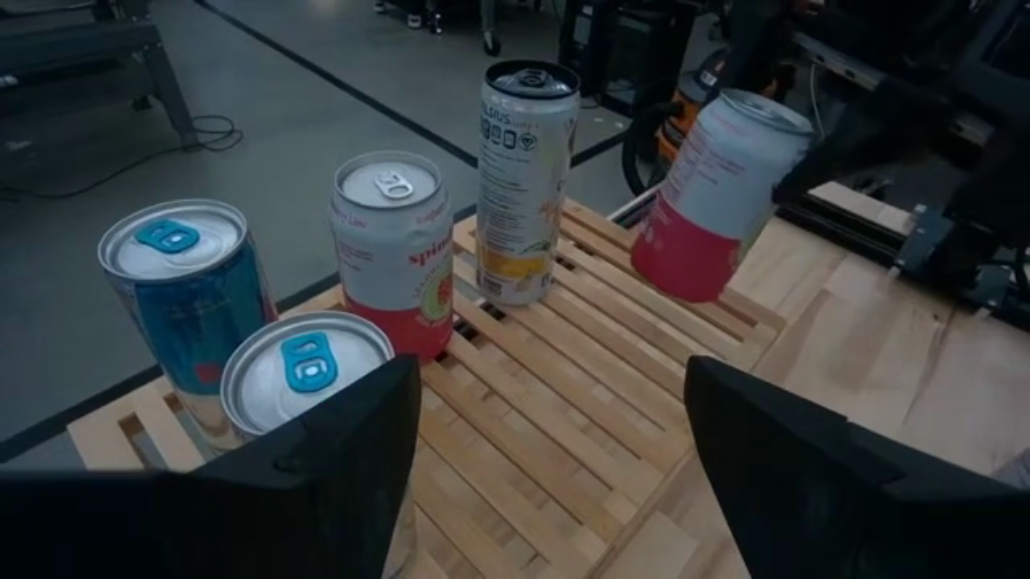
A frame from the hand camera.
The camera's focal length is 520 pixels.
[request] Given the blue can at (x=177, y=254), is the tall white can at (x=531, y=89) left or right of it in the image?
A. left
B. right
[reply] B
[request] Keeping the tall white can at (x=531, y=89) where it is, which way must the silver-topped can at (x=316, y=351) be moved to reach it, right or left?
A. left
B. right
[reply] B
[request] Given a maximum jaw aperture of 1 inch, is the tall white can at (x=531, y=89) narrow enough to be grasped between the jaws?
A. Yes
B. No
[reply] B
